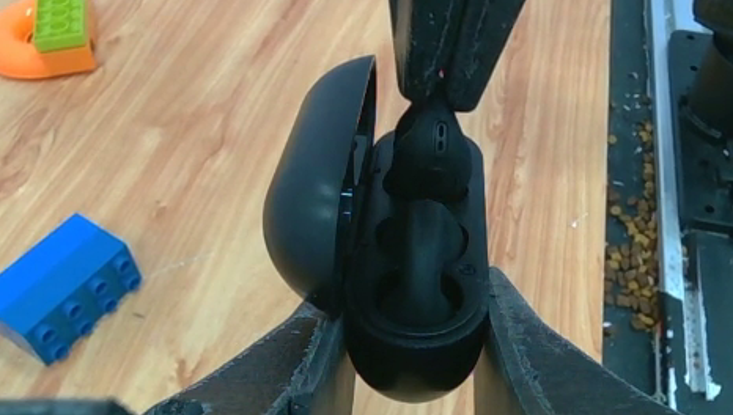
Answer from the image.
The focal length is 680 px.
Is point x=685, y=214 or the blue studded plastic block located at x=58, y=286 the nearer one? blue studded plastic block located at x=58, y=286
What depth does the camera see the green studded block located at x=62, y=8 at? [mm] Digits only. 500
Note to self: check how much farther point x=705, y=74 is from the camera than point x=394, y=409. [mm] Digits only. 91
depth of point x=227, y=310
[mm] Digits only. 369
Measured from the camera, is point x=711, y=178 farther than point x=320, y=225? Yes.
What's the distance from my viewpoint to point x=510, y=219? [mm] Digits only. 404
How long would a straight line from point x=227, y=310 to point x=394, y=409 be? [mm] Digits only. 105
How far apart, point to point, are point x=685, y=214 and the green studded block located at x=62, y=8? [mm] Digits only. 446
